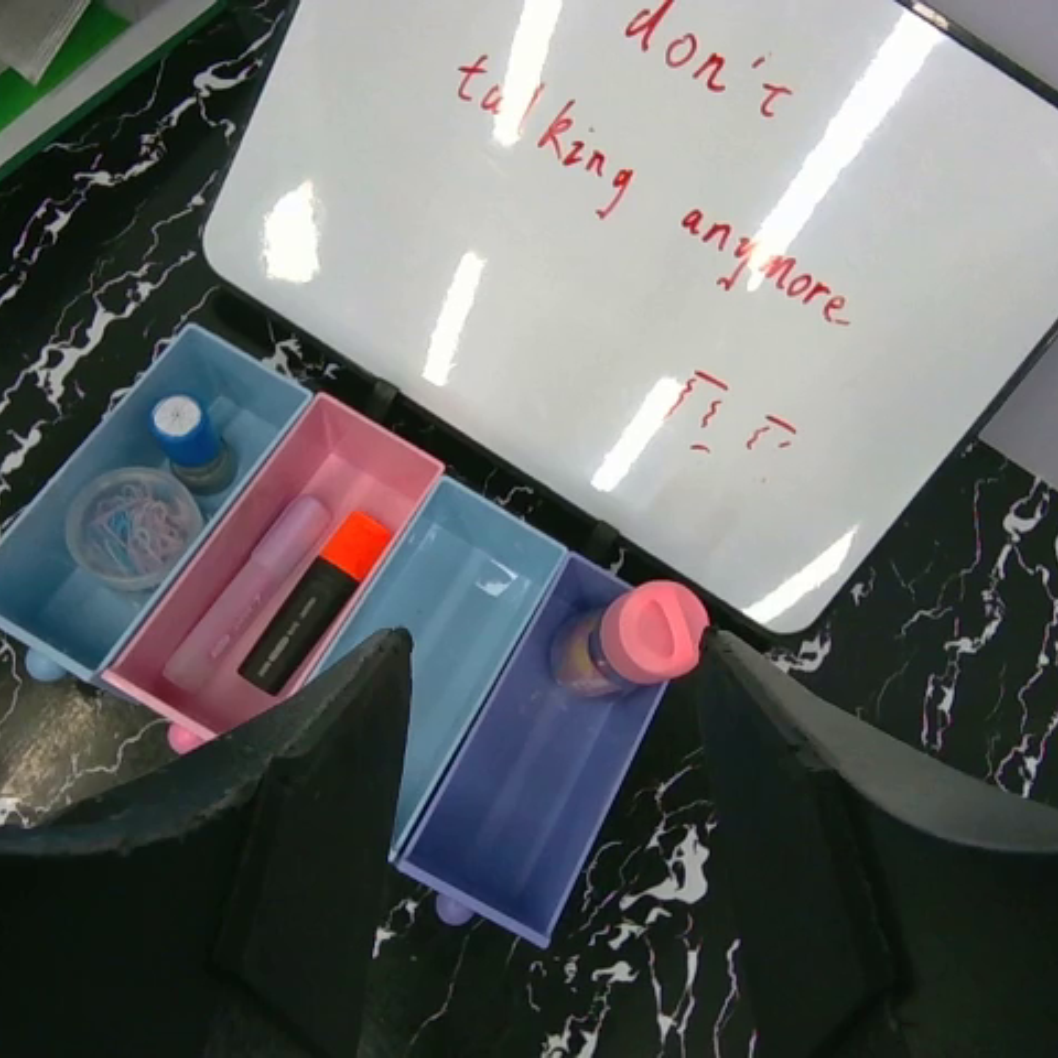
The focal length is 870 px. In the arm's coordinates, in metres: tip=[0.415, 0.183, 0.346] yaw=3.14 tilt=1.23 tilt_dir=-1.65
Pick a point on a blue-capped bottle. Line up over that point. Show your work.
Blue-capped bottle: pixel (203, 461)
Where the gripper would land: (436, 777)
Gap right in the image ≈ -0.123 m
Gap up in the image ≈ 0.158 m
Image right, in the arm's axes = (cos(yaw), sin(yaw)) = (cos(3.14), sin(3.14)) = (-1.000, 0.002)
Image up, in the arm's axes = (-sin(yaw), cos(yaw)) = (-0.002, -1.000)
Move = gap right × image right + gap up × image up = -0.123 × (-1.000, 0.002) + 0.158 × (-0.002, -1.000) = (0.123, -0.158) m
Target = tip + move = (0.415, 0.183) + (0.123, -0.158) = (0.538, 0.025) m
Distance to move = √(0.123² + (-0.158)²) = 0.200 m
Already lined up (within 0.02 m)? 0.200 ≥ 0.02, so no
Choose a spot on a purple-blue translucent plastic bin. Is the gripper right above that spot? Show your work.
Purple-blue translucent plastic bin: pixel (508, 832)
Where the gripper would land: (436, 777)
Gap right in the image ≈ 0.043 m
Gap up in the image ≈ -0.021 m
Image right, in the arm's axes = (cos(yaw), sin(yaw)) = (cos(3.14), sin(3.14)) = (-1.000, 0.002)
Image up, in the arm's axes = (-sin(yaw), cos(yaw)) = (-0.002, -1.000)
Move = gap right × image right + gap up × image up = 0.043 × (-1.000, 0.002) + (-0.021) × (-0.002, -1.000) = (-0.043, 0.021) m
Target = tip + move = (0.415, 0.183) + (-0.043, 0.021) = (0.372, 0.204) m
Distance to move = √((-0.043)² + 0.021²) = 0.048 m
Lined up (within 0.02 m)? 0.048 ≥ 0.02, so no
